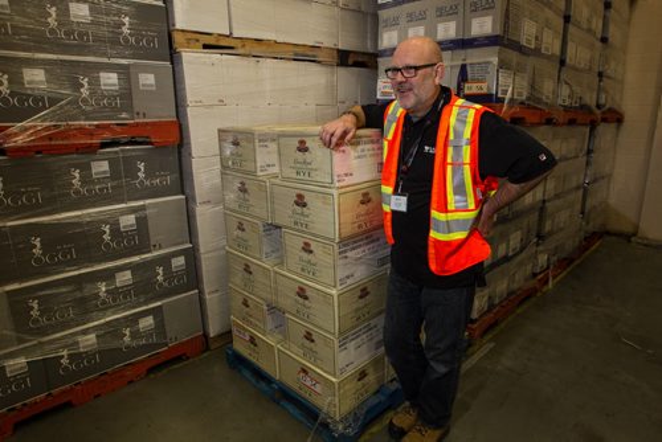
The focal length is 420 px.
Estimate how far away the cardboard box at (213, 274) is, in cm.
352.1
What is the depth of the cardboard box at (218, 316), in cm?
360.5
